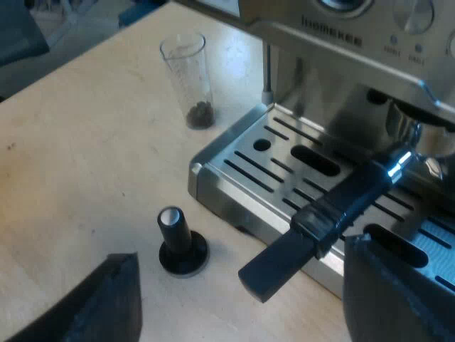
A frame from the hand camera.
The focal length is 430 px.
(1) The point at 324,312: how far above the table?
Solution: ~0.000 m
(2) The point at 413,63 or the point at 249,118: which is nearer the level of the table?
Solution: the point at 249,118
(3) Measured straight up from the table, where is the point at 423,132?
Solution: ~0.174 m
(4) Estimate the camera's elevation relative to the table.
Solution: ~0.385 m
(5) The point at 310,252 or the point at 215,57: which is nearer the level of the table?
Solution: the point at 215,57
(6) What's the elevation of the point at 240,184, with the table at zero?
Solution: ~0.056 m
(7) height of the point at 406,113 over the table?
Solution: ~0.182 m
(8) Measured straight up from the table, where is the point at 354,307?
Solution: ~0.276 m
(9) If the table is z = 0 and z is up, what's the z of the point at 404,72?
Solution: ~0.245 m
